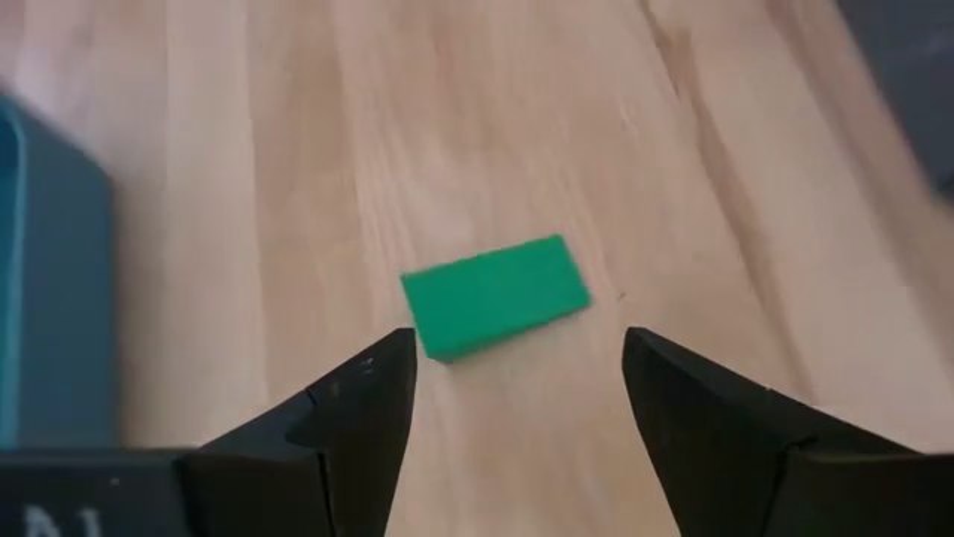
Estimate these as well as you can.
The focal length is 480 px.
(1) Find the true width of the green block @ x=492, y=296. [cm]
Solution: About 3.0 centimetres, judging by the image.
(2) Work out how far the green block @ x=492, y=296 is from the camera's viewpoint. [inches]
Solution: Around 6.6 inches.
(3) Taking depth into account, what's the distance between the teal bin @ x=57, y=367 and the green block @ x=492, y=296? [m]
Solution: Estimated: 0.154 metres.
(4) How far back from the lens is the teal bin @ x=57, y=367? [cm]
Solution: 16.7 centimetres.
